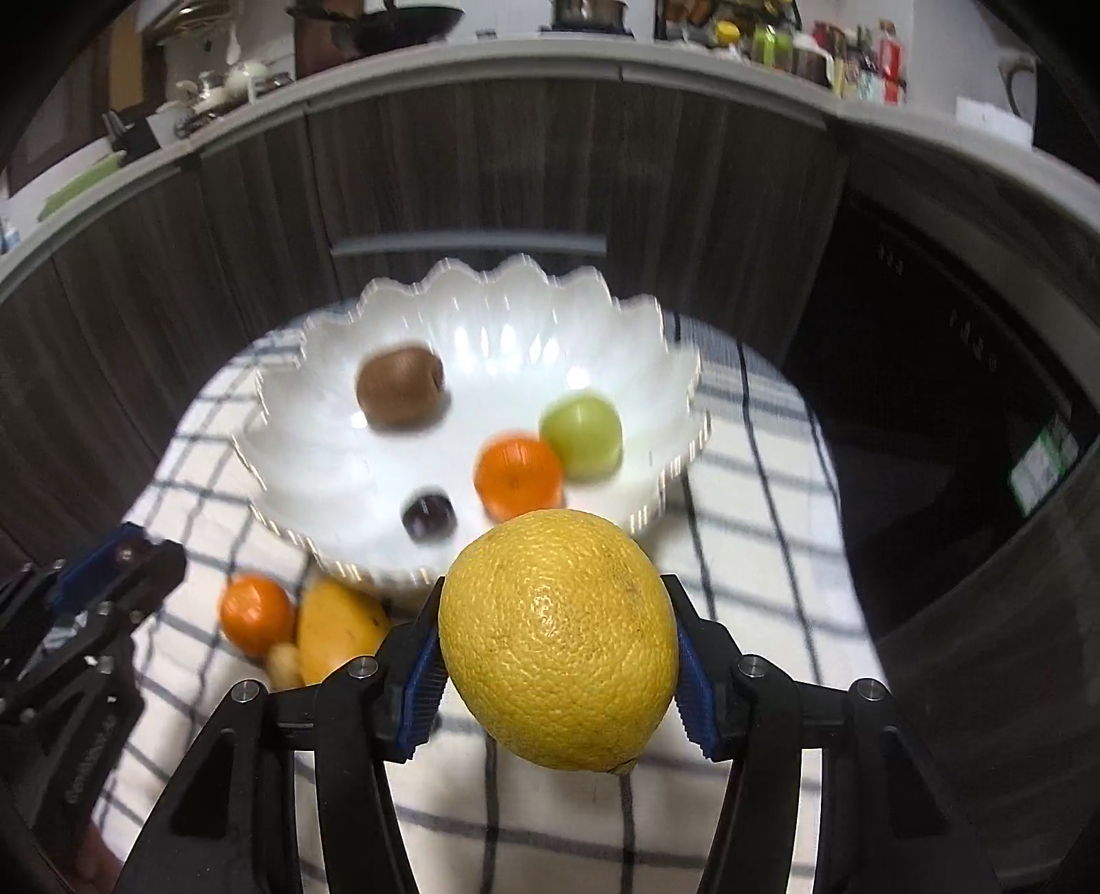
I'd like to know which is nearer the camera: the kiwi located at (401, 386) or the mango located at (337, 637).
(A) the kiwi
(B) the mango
B
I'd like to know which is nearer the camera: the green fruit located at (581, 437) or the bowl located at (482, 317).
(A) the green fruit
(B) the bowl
A
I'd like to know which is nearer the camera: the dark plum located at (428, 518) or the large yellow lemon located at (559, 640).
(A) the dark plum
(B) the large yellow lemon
B
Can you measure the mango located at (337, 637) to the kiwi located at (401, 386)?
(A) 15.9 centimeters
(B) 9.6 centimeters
A
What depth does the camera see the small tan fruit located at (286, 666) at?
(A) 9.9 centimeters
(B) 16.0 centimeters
B
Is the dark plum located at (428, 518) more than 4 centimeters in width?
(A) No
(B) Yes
A
